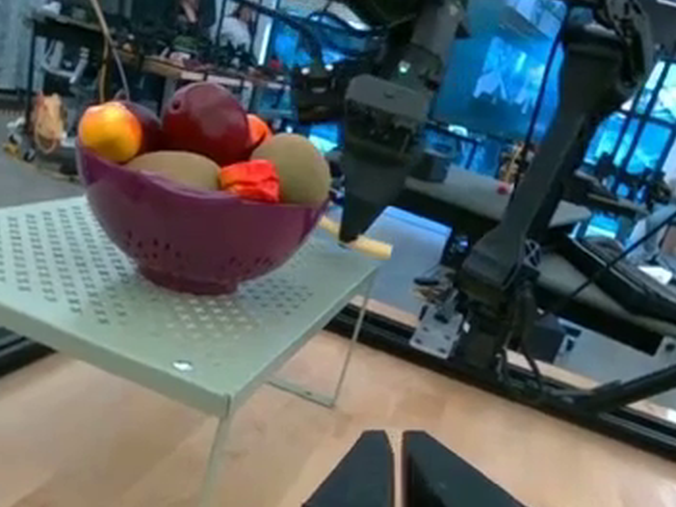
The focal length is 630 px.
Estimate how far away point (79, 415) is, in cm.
48.7
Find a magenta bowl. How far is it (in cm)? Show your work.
Pixel: (203, 240)
Edges: (93, 211), (288, 258)
Apparent span = √((288 - 93)² + (258 - 211)²) = 201 px
Real span ≈ 10.8 cm
Distance from the camera = focal length · real span / apparent span = 630 · 10.8 / 201 = 33.9 cm
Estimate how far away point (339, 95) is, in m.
0.482
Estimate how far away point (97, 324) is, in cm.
30.5
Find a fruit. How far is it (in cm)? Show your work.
Pixel: (203, 112)
Edges: (162, 124), (247, 124)
Apparent span = 247 - 162 = 85 px
Real span ≈ 4.6 cm
Distance from the camera = focal length · real span / apparent span = 630 · 4.6 / 85 = 34.1 cm
